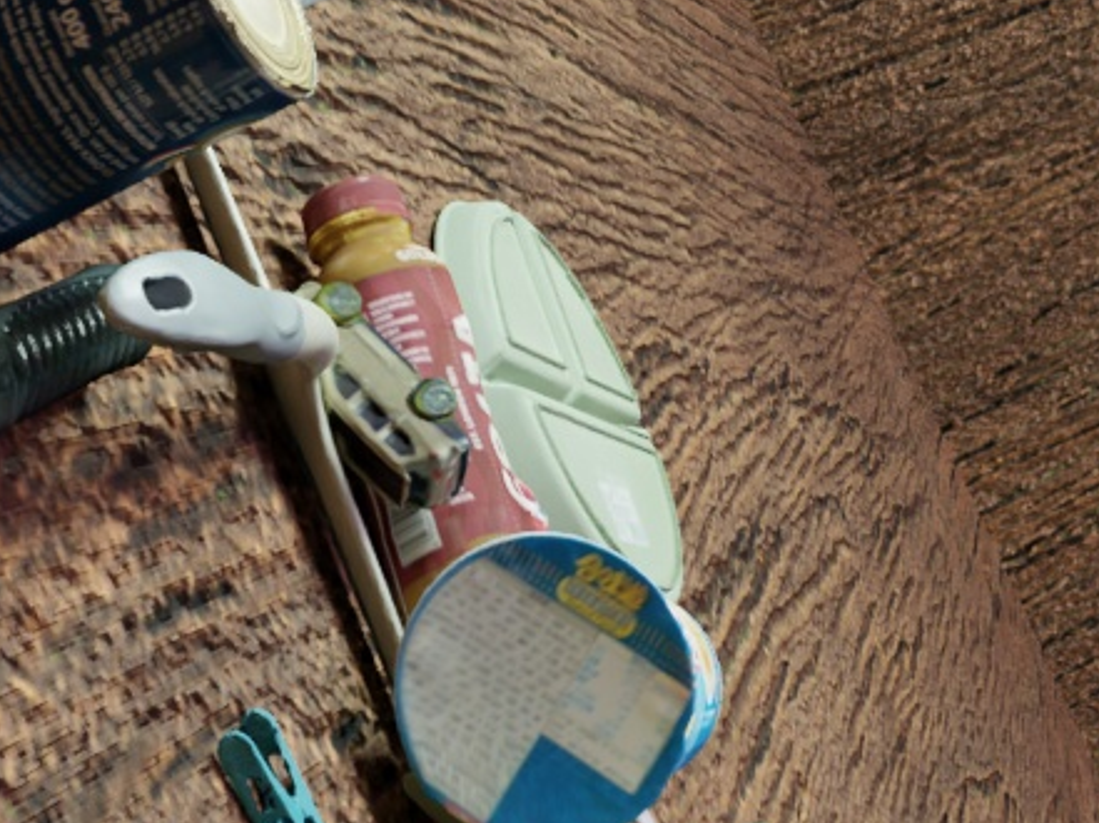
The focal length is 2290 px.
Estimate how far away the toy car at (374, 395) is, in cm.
78.5
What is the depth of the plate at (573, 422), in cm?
110.7
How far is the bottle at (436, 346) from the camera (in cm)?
83.9
